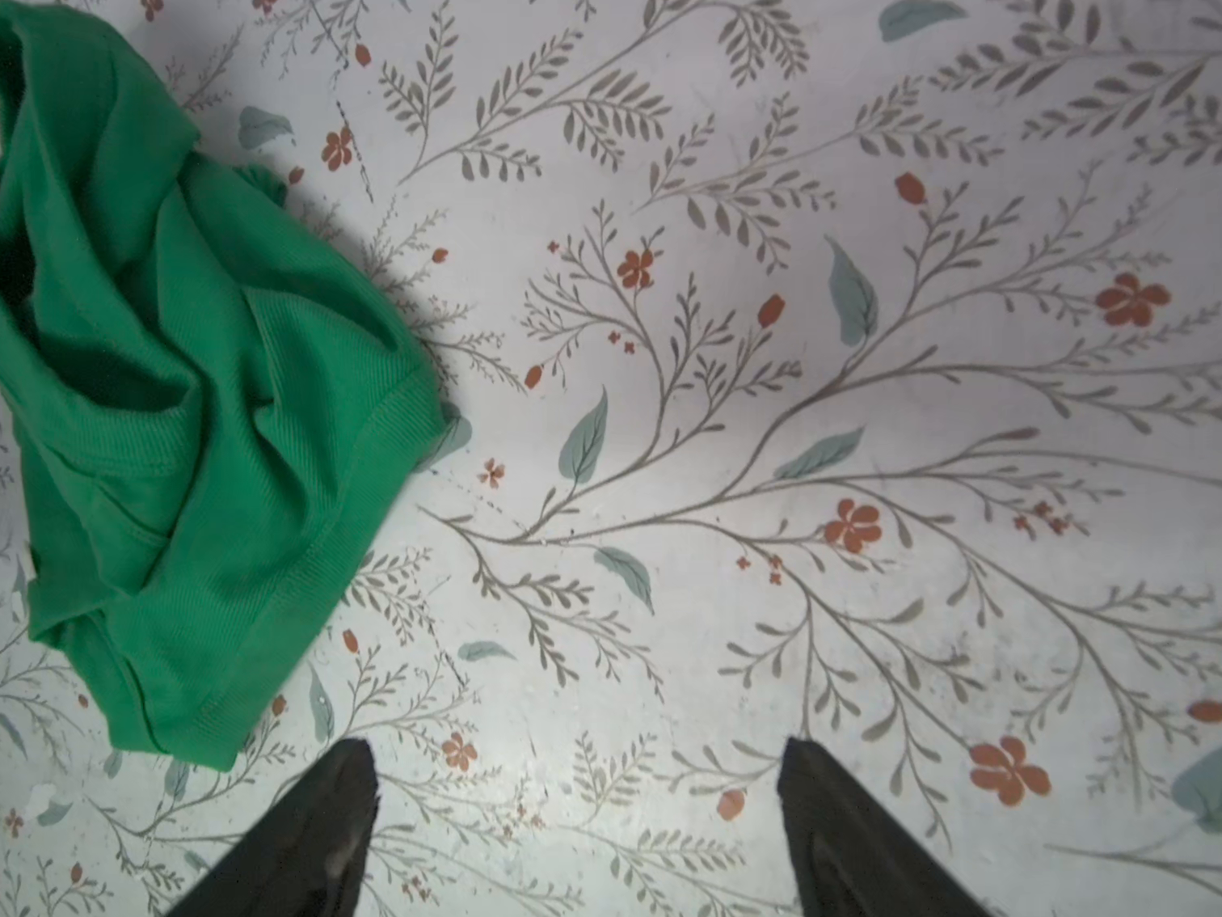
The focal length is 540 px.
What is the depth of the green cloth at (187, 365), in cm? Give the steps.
Physical size ≈ 14.9 cm
Edges: (10, 406), (397, 317)
Size in the image = √((397 - 10)² + (406 - 317)²) = 397 px
Depth = focal length · physical size / size in the image = 540 · 14.9 / 397 = 20.3 cm
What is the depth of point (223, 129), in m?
0.254
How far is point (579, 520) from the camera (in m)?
0.199
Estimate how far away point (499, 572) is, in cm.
20.9
